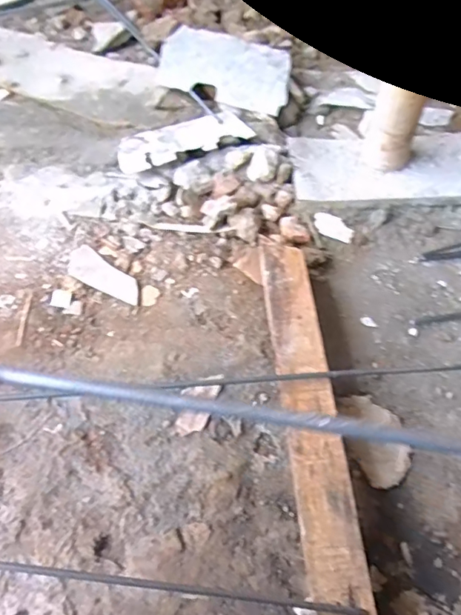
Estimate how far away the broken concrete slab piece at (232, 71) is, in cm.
89.8
